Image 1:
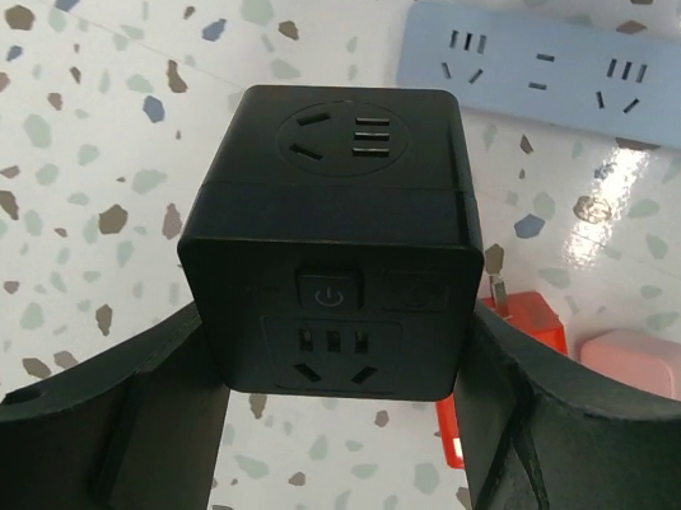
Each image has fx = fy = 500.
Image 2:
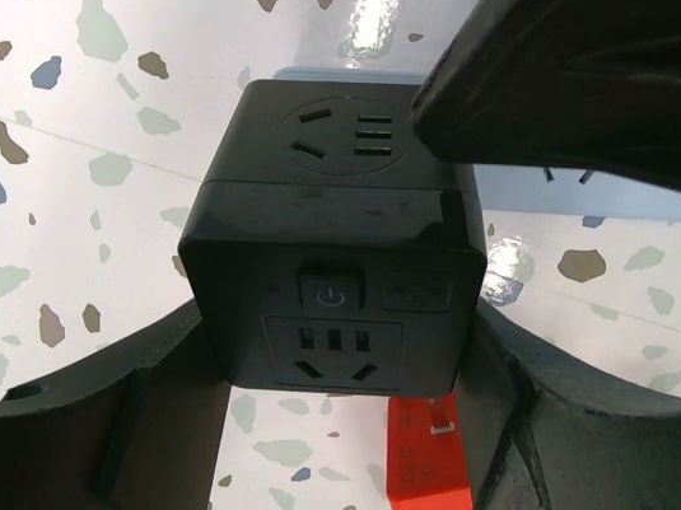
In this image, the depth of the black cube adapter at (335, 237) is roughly 9.1 cm.
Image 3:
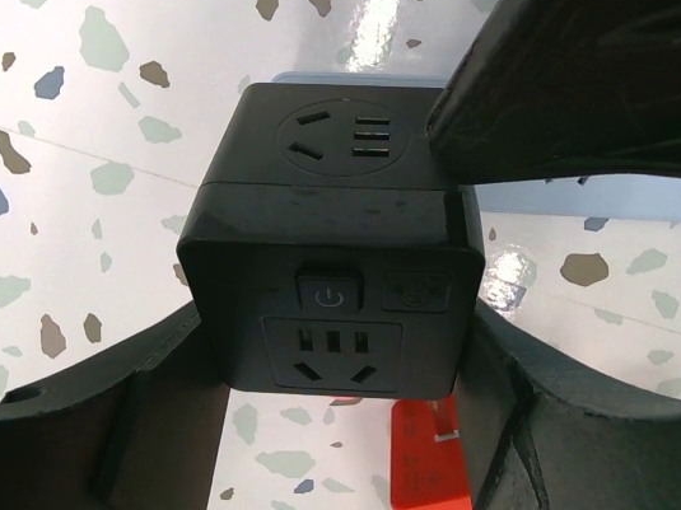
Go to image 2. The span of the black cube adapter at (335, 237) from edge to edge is 5.6 cm.
